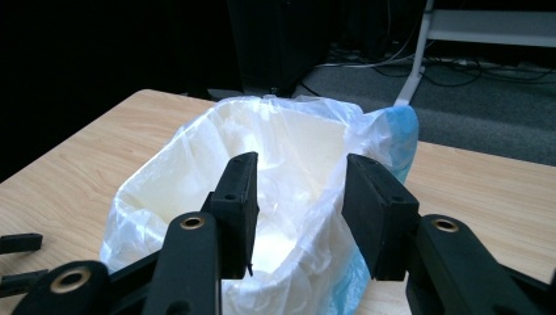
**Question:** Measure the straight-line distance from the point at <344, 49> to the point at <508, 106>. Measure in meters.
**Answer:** About 1.1 metres.

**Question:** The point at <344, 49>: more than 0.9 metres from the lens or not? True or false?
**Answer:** True.

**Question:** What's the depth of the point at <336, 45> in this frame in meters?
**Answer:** About 2.0 metres.

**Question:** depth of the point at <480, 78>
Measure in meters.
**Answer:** About 1.6 metres.

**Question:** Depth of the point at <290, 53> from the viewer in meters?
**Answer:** About 1.6 metres.

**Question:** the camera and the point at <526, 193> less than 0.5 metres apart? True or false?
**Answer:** True.

